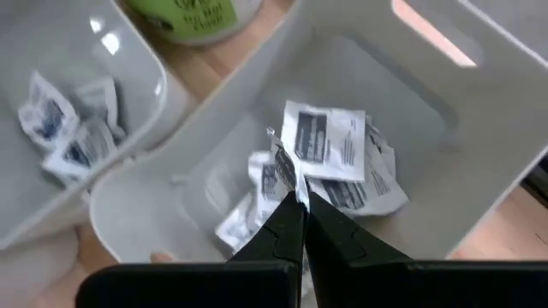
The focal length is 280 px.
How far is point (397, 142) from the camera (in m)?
0.194
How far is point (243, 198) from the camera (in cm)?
19.3
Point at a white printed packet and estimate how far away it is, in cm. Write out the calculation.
Position in the image: (86, 149)
Endpoints: (58, 174), (108, 128)
Size in the image = sqrt((108 - 58)^2 + (174 - 128)^2) = 68 px
Actual size ≈ 4.6 cm
Depth = focal length * actual size / size in the image = 280 * 4.6 / 68 = 18.9 cm
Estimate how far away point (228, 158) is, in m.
0.204
